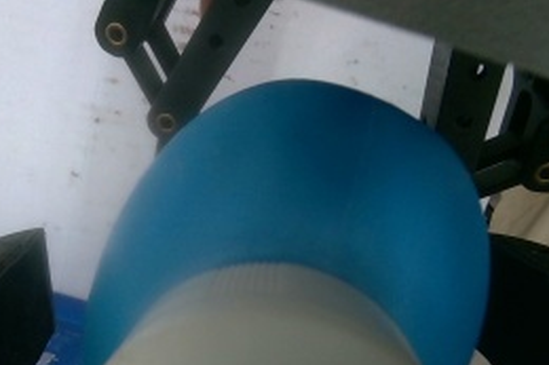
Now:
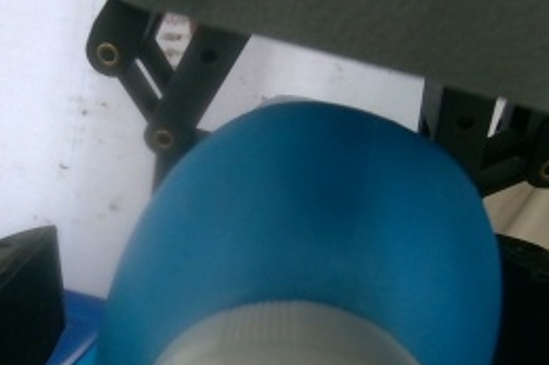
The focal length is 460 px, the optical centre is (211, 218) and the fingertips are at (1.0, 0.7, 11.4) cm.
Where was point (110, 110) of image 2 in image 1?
[123, 118]
